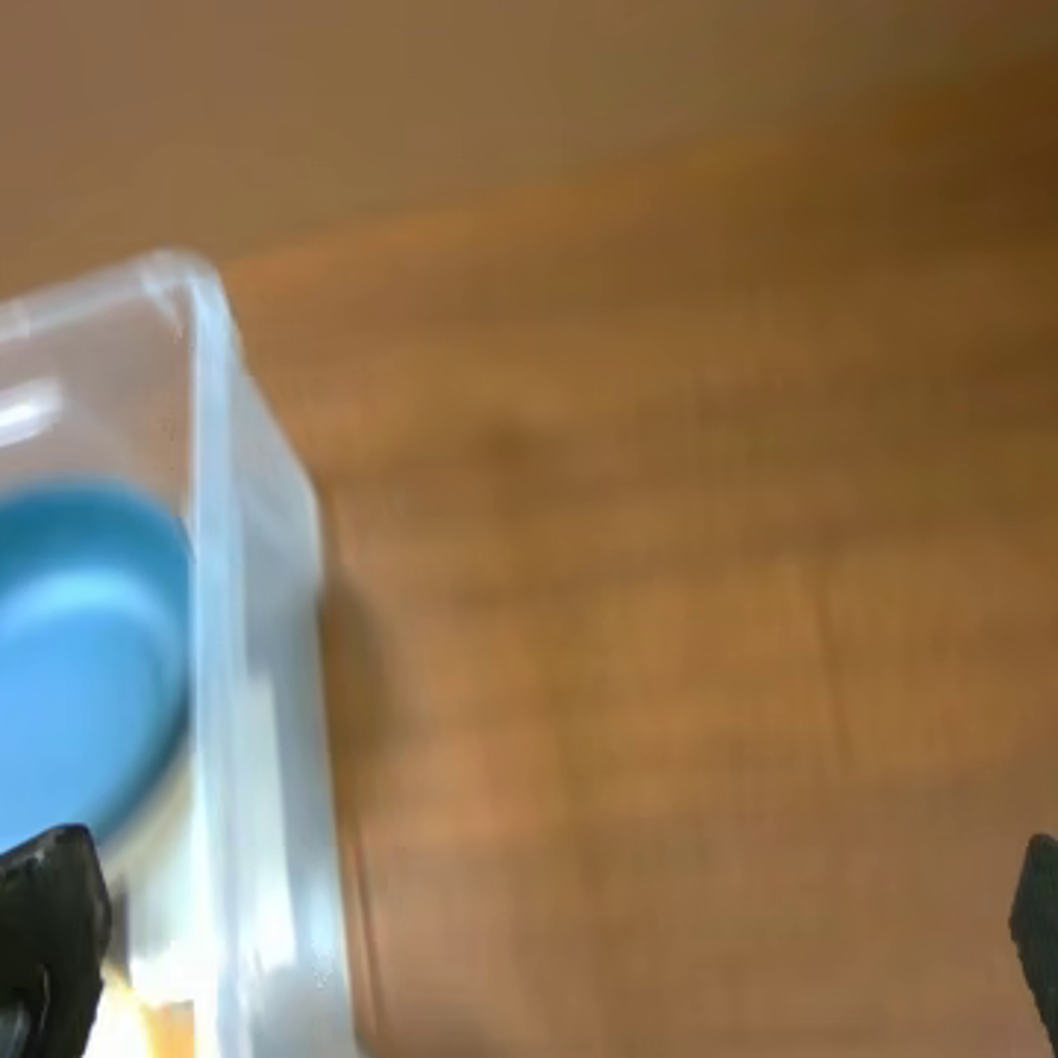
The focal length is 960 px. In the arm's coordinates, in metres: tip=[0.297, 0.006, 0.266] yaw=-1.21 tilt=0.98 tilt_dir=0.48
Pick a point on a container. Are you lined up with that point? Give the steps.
Container: at (80, 383)
Going straight down, the gripper lands at: (720, 1033)
Error right in the image ~ -0.261 m
Error up in the image ~ 0.249 m
Image right, in the arm's axes = (cos(yaw), sin(yaw)) = (cos(-1.21), sin(-1.21)) = (0.353, -0.936)
Image up, in the arm's axes = (-sin(yaw), cos(yaw)) = (0.936, 0.353)
Move = error right * image right + error up * image up = -0.261 * (0.353, -0.936) + 0.249 * (0.936, 0.353) = (0.141, 0.332) m
Goal = tip + move = (0.297, 0.006) + (0.141, 0.332) = (0.438, 0.338) m
Length of the move = sqrt(0.141**2 + 0.332**2) = 0.361 m
Lined up (within 0.02 m)? 0.361 >= 0.02, so no
